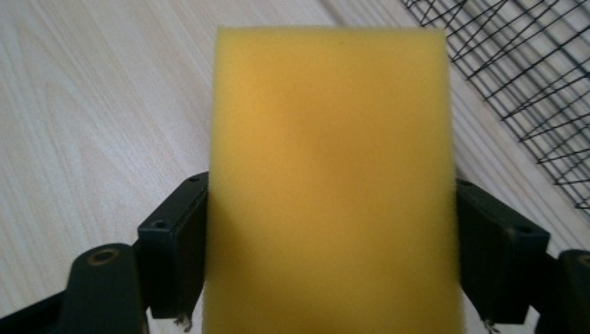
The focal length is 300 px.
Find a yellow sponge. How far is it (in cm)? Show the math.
Location: (333, 256)
Edges: (210, 180), (452, 180)
Size in the image = 452 - 210 = 242 px
True size ≈ 6.5 cm
Distance = focal length * true size / size in the image = 300 * 6.5 / 242 = 8.1 cm
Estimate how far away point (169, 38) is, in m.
0.17
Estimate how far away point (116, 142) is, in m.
0.16
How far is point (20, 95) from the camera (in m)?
0.16
